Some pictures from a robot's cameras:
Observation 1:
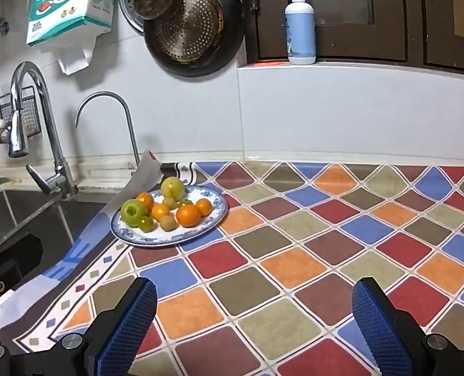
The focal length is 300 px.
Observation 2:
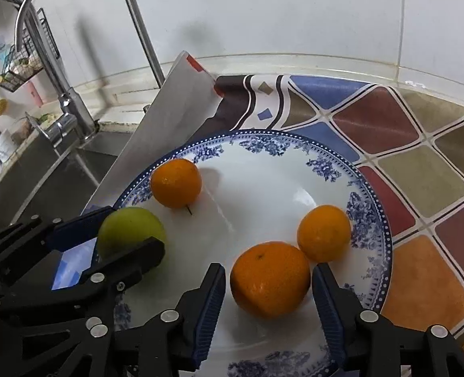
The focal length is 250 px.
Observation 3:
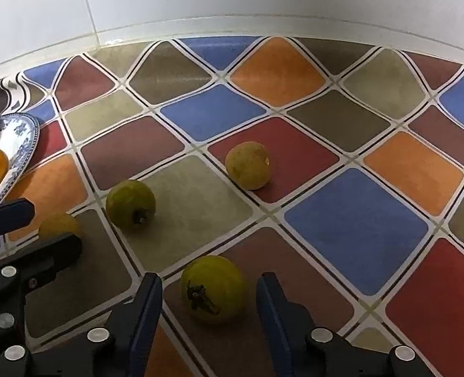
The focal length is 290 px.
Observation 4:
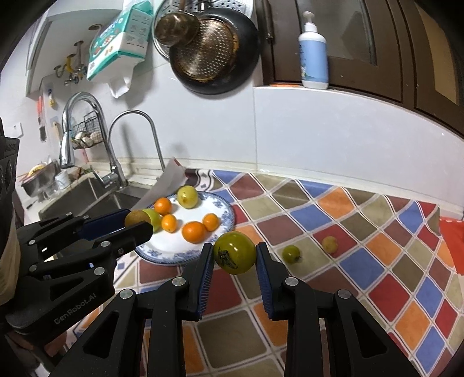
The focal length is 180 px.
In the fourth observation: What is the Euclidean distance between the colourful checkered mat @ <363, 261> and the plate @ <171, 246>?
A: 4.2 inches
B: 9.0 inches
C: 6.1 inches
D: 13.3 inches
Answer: D
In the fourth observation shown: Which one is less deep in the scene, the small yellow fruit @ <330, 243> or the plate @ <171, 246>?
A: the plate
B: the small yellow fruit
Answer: B
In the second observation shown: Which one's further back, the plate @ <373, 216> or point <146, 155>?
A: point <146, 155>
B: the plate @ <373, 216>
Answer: A
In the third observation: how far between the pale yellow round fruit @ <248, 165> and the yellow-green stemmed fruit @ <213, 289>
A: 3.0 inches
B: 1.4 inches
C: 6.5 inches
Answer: A
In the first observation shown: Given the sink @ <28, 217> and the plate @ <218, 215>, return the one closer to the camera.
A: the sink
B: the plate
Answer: B
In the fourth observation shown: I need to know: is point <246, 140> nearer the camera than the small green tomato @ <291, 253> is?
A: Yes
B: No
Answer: B
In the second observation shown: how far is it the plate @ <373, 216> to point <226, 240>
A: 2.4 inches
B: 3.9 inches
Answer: B
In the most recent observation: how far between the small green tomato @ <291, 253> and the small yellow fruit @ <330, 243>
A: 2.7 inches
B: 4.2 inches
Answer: A
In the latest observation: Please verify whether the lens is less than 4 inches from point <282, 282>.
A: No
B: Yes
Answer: B
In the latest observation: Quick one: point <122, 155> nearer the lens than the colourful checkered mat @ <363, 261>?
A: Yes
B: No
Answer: B
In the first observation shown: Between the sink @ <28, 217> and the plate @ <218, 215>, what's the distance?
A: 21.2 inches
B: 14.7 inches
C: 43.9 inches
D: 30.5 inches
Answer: A
